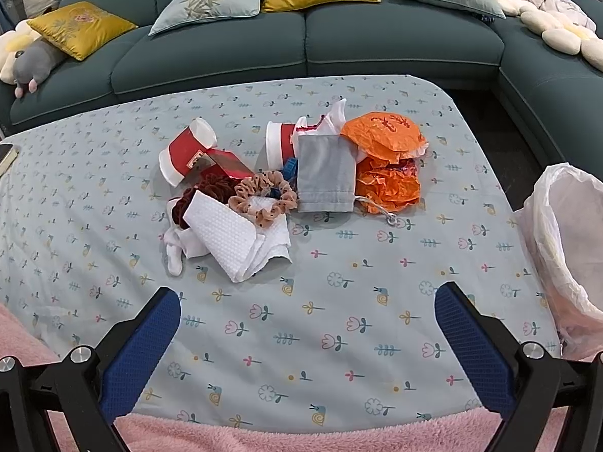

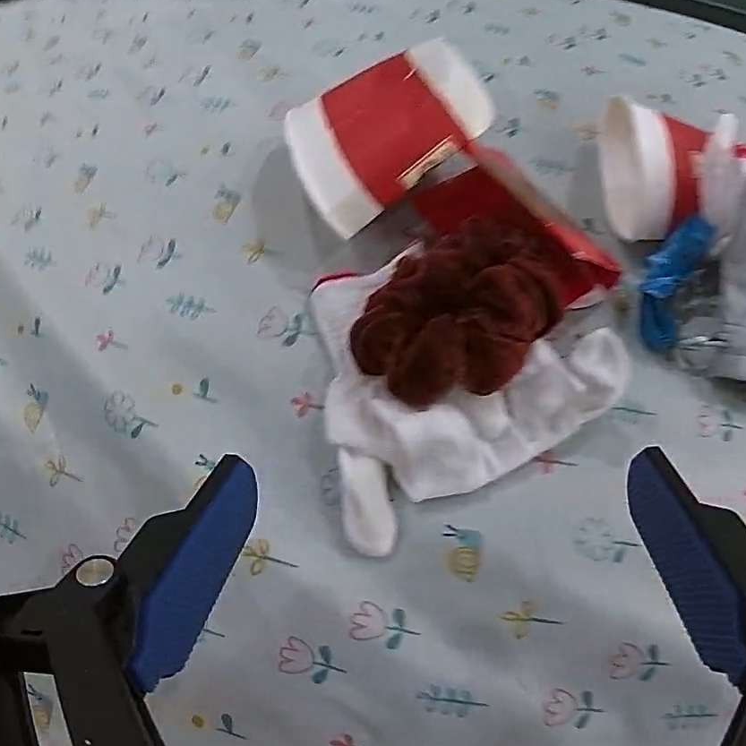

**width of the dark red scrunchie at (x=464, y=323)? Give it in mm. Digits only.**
88

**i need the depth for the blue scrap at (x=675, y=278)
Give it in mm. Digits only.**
236

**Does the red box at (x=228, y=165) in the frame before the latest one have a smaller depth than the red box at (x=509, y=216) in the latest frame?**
No

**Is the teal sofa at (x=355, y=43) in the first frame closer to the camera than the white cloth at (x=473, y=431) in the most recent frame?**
No

